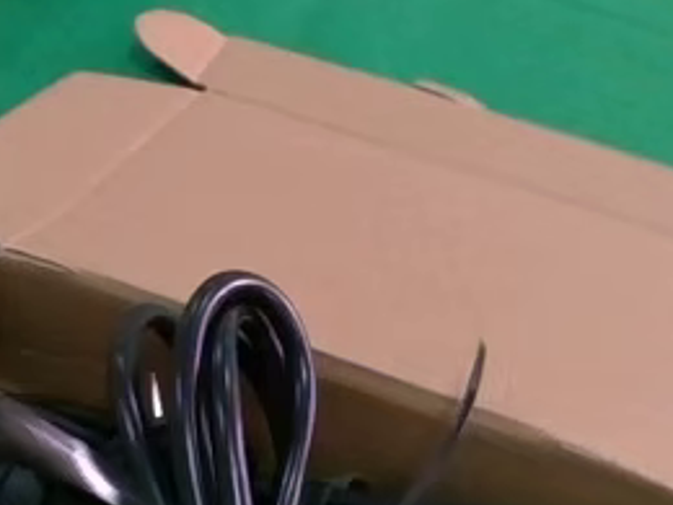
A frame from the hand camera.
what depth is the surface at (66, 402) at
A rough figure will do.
Roughly 28 centimeters from the viewpoint.
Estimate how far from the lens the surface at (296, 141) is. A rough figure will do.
That's 39 centimeters.
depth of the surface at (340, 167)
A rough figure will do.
It's 38 centimeters away.
